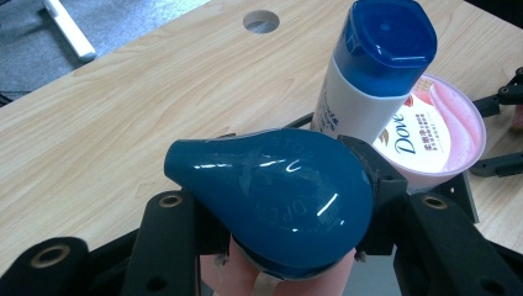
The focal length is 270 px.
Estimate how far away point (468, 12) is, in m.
0.370
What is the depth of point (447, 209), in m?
0.070
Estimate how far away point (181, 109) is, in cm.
29.7
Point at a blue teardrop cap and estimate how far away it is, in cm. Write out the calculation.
Location: (278, 180)
Edges: (231, 229), (321, 135)
Size in the image = √((321 - 231)² + (229 - 135)²) = 130 px
Actual size ≈ 3.7 cm
Depth = focal length × actual size / size in the image = 270 × 3.7 / 130 = 7.7 cm
